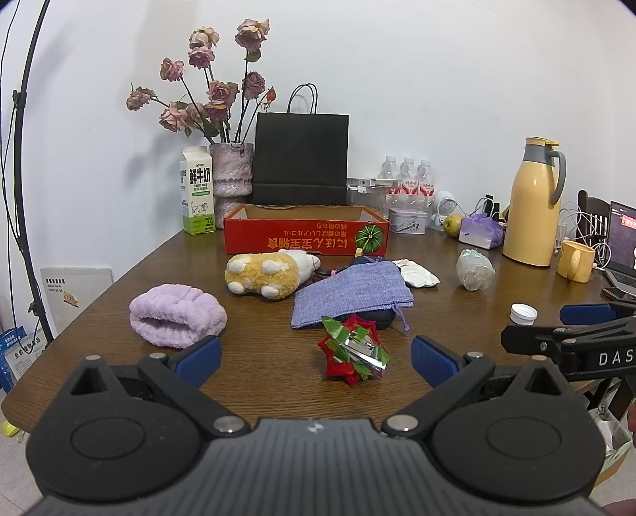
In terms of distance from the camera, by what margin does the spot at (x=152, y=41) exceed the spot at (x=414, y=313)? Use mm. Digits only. 301
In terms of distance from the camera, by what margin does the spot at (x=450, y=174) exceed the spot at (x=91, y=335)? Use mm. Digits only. 656
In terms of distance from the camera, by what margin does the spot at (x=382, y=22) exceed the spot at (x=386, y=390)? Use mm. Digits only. 499
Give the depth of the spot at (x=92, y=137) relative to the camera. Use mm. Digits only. 741
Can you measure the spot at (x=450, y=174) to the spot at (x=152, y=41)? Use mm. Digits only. 1133
